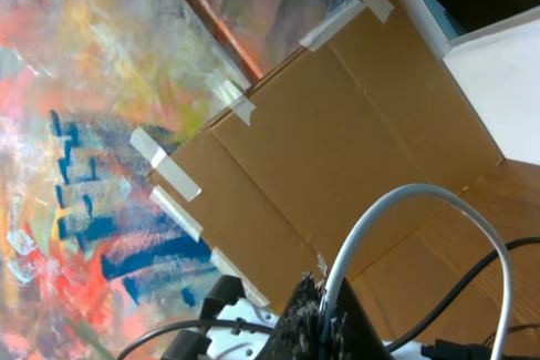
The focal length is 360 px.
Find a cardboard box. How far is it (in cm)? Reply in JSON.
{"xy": [366, 127], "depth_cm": 98.7}
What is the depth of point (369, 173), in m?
1.009
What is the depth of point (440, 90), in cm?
99.2
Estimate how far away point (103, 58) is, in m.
0.891
